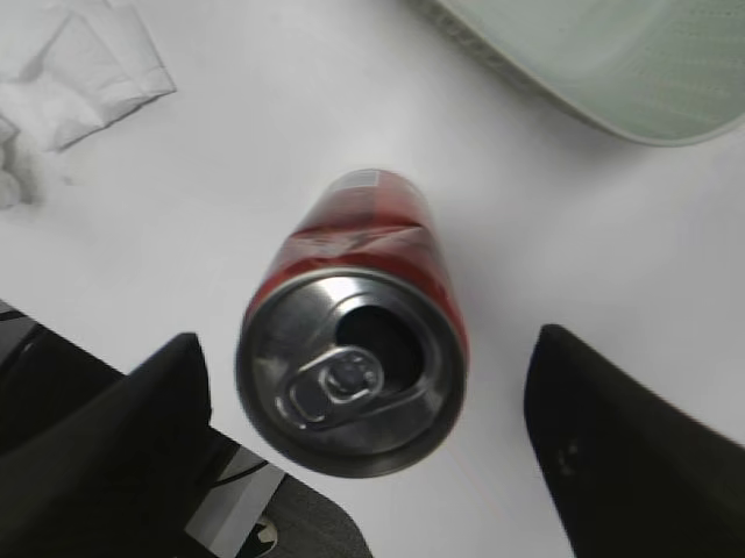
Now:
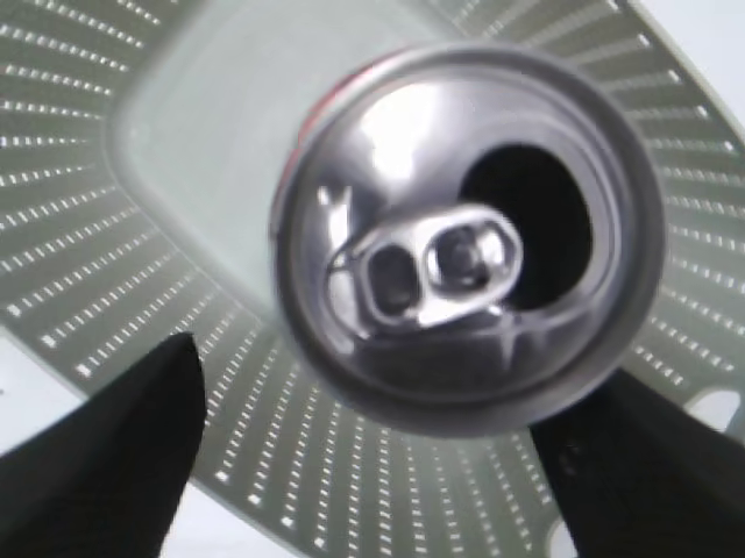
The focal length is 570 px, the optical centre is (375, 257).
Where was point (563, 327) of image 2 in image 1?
moved
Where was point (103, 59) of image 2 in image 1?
out of view
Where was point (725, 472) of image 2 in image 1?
on the gripper
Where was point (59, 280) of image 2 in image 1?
out of view
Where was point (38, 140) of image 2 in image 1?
out of view
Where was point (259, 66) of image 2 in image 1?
out of view
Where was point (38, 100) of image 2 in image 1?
out of view
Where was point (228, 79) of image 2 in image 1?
out of view
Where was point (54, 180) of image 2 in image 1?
out of view
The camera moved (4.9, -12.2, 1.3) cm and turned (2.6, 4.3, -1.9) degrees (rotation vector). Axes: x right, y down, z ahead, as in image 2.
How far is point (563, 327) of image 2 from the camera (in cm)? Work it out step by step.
Match in image 1: it moved, so can't triangulate
Depth ≈ 8.1 cm
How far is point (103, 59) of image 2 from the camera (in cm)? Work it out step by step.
Match in image 1: out of view, so can't triangulate
Depth ≈ 18.6 cm
